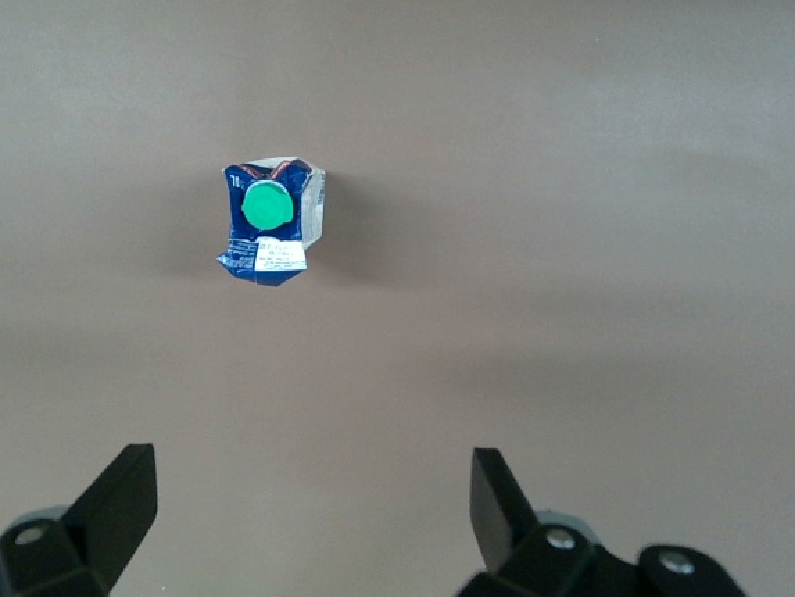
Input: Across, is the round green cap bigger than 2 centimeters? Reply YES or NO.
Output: YES
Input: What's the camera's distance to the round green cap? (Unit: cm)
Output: 37.1
